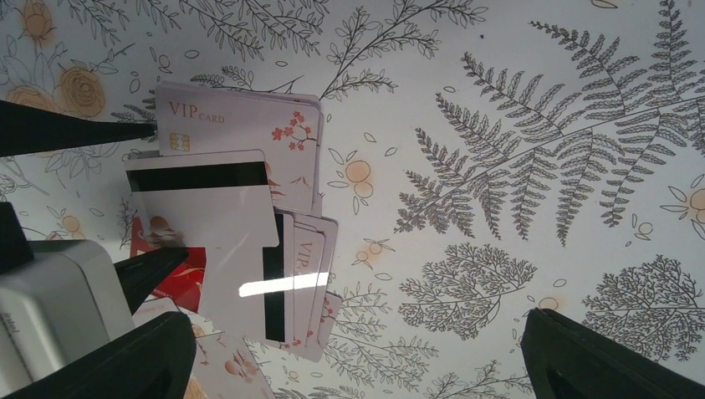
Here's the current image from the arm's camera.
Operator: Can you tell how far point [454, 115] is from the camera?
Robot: 16.4 centimetres
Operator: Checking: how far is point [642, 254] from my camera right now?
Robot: 16.8 centimetres
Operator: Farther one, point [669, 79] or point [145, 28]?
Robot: point [145, 28]
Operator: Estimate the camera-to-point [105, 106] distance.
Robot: 19.7 centimetres
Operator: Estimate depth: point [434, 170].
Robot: 17.4 centimetres
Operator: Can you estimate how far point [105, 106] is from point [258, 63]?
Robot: 9.5 centimetres
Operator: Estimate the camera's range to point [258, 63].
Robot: 17.4 centimetres
